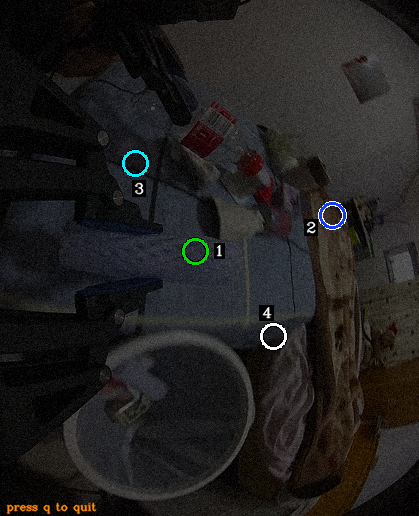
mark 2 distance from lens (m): 1.079
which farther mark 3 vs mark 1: mark 3
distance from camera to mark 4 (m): 0.461
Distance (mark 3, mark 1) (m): 0.160
